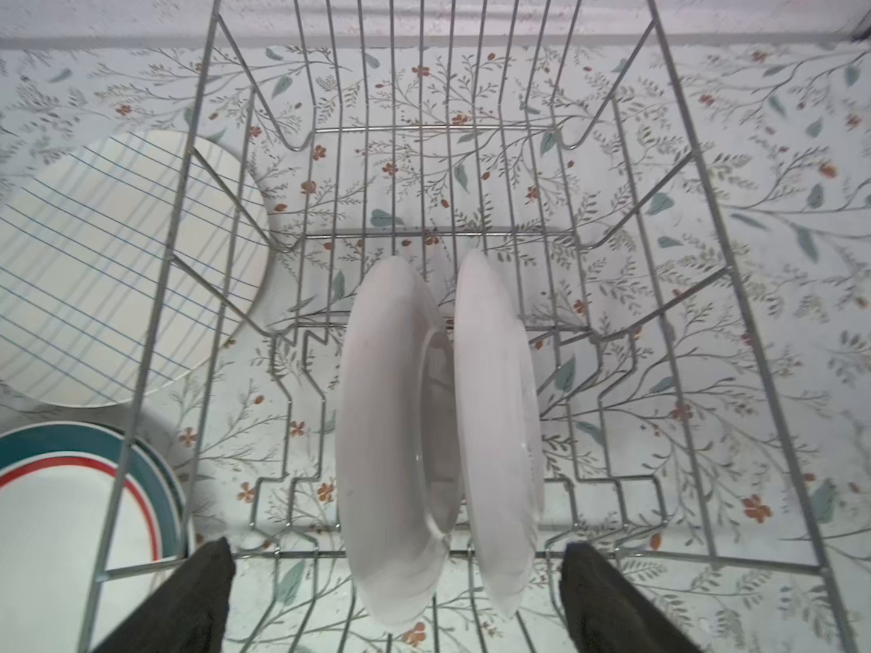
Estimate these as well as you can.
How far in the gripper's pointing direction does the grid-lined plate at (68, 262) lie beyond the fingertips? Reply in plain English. 28.6 centimetres.
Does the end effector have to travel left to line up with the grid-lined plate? Yes.
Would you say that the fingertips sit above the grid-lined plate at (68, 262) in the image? No.
